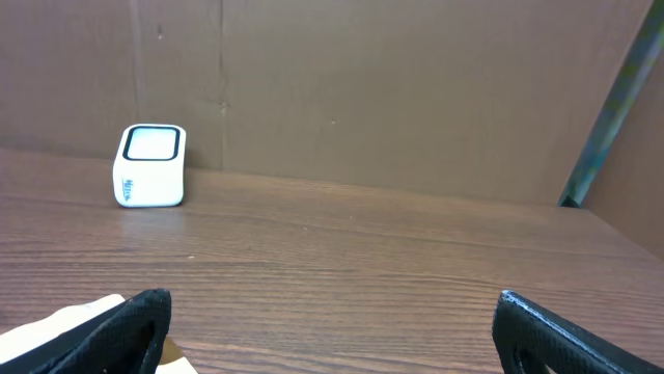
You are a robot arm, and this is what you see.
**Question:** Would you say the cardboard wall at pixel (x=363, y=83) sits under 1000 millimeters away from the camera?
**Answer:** yes

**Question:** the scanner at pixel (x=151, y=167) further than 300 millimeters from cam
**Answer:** yes

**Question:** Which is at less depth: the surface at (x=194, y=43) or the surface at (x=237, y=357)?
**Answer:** the surface at (x=237, y=357)

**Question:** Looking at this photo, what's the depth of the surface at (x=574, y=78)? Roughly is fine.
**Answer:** 590 millimeters

